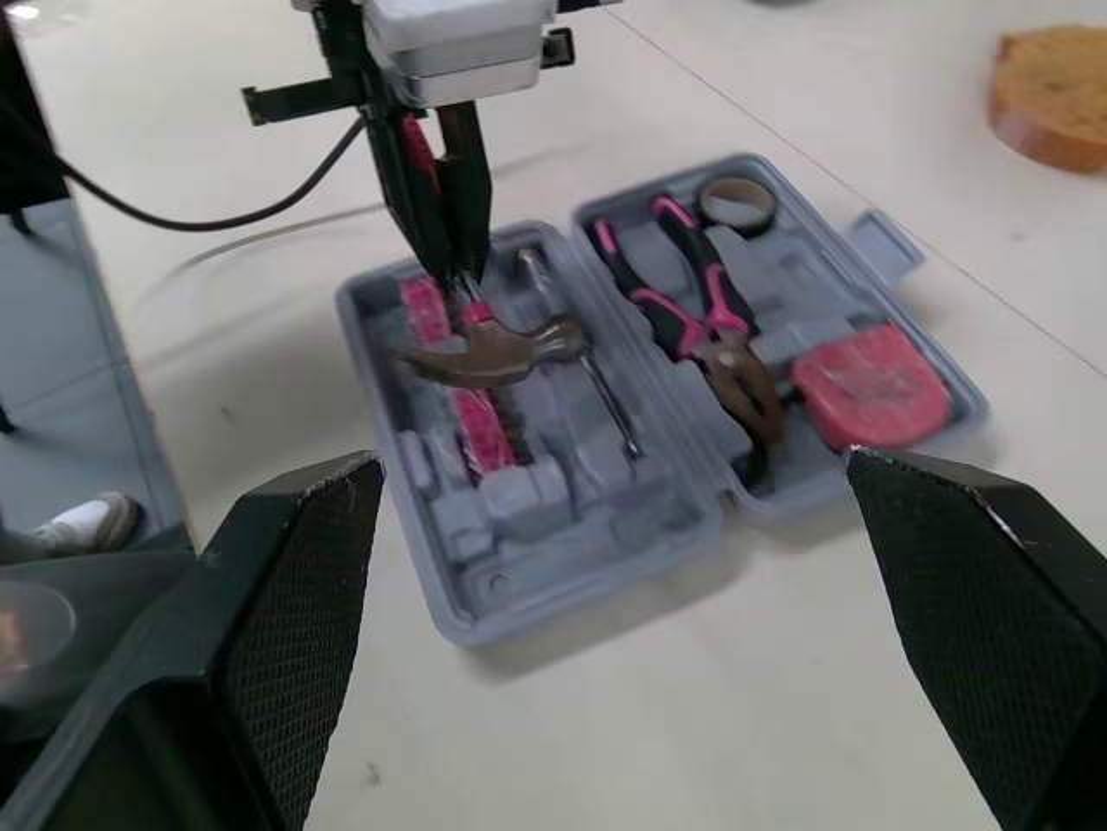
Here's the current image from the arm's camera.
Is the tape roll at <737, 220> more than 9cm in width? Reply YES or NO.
NO
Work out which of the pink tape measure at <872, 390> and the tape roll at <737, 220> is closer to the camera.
The pink tape measure
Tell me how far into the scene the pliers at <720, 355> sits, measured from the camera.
Approx. 31.2cm
